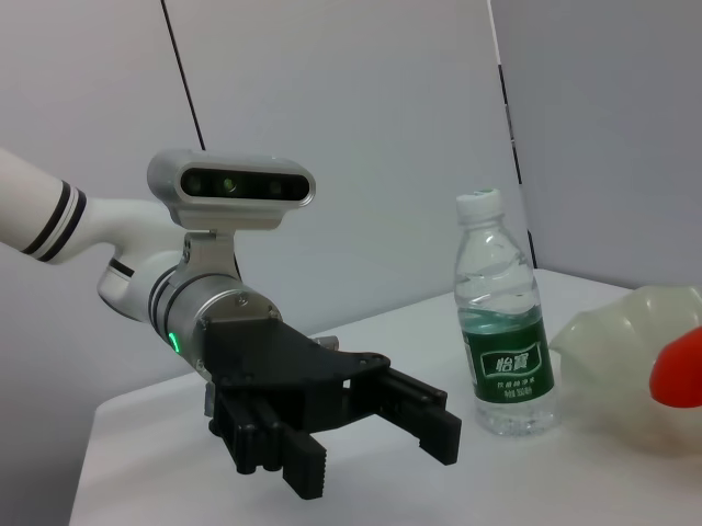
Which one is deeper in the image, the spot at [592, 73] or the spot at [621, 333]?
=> The farther one is the spot at [592, 73].
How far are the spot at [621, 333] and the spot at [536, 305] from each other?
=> About 10.5 cm.
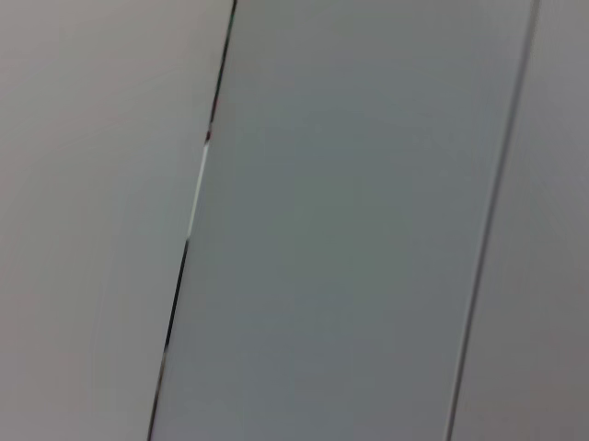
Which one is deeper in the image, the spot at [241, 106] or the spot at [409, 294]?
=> The farther one is the spot at [241, 106].
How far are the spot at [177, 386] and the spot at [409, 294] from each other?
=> About 34.6 cm.
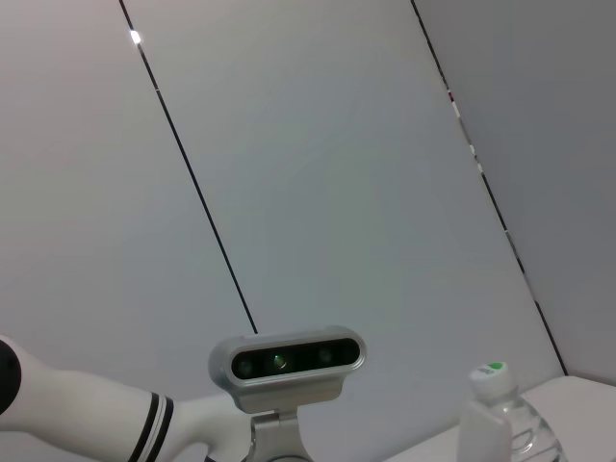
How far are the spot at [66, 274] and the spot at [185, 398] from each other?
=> About 22.7 cm.
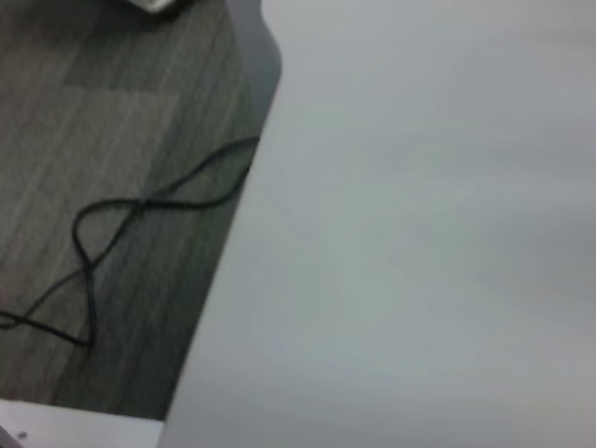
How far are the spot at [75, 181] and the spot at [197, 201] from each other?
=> About 24.2 cm.
